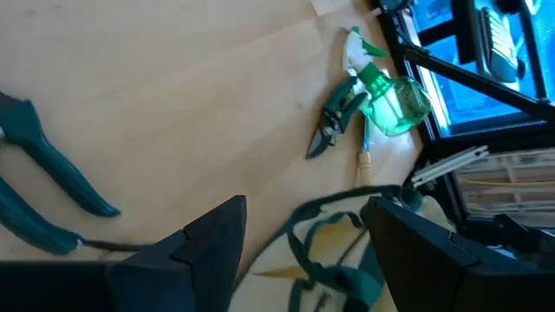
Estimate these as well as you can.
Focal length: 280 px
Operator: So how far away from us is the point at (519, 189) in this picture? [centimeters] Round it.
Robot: Close to 305 cm.
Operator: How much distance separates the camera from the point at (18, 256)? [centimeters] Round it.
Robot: Estimated at 17 cm.
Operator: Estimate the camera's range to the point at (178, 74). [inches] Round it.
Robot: Somewhere near 10 in.
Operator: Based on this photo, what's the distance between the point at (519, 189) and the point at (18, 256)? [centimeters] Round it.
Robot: Around 402 cm.
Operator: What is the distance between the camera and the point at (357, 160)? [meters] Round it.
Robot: It's about 0.43 m away.
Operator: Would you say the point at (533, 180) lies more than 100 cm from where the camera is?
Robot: Yep
